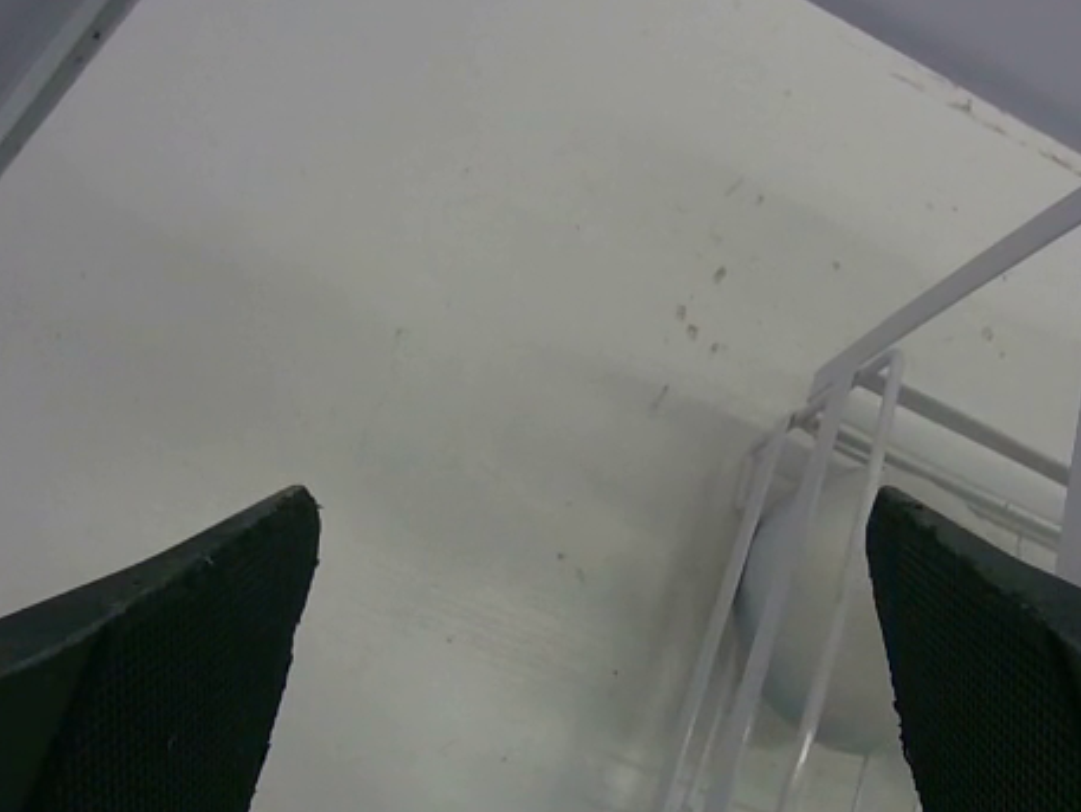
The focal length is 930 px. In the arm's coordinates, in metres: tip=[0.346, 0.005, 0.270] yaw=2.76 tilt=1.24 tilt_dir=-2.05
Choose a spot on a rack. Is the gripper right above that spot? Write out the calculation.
Rack: pixel (845, 389)
Where the gripper would land: (422, 690)
Error right in the picture ~ 0.143 m
Error up in the picture ~ 0.107 m
Picture right, in the arm's axes = (cos(yaw), sin(yaw)) = (cos(2.76), sin(2.76)) = (-0.928, 0.372)
Picture up, in the arm's axes = (-sin(yaw), cos(yaw)) = (-0.372, -0.928)
Move = error right * picture right + error up * picture up = 0.143 * (-0.928, 0.372) + 0.107 * (-0.372, -0.928) = (-0.173, -0.046) m
Target = tip + move = (0.346, 0.005) + (-0.173, -0.046) = (0.173, -0.041) m
Distance to move = sqrt((-0.173)**2 + (-0.046)**2) = 0.179 m
Lined up (within 0.02 m)? 0.179 >= 0.02, so no
